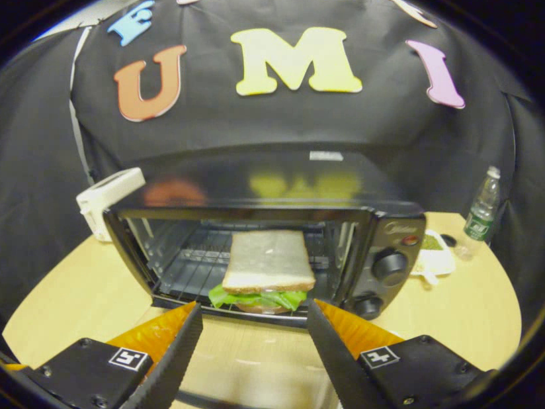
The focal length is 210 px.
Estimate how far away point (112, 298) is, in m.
0.346
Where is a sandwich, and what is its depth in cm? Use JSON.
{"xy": [268, 279], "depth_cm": 25.7}
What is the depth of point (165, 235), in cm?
34.6
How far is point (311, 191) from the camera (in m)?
0.208
